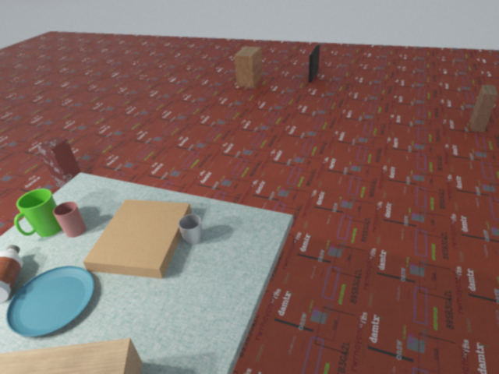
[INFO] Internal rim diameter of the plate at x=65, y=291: 0.18 m
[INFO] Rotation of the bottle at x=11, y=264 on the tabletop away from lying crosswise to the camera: 81 degrees
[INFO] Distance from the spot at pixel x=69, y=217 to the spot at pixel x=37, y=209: 0.08 m
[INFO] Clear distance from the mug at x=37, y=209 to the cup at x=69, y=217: 0.01 m
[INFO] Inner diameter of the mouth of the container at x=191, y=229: 0.06 m
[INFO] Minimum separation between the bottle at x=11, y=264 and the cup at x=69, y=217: 0.11 m
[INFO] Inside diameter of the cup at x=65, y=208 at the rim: 0.06 m
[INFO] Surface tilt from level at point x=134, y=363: 90 degrees
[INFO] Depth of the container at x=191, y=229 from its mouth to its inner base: 0.06 m
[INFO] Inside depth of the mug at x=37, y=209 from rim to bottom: 0.11 m
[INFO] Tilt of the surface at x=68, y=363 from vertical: 90 degrees
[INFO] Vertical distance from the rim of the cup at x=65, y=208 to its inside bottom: 0.08 m
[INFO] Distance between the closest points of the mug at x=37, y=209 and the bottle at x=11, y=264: 0.04 m
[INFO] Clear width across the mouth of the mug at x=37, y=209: 0.08 m
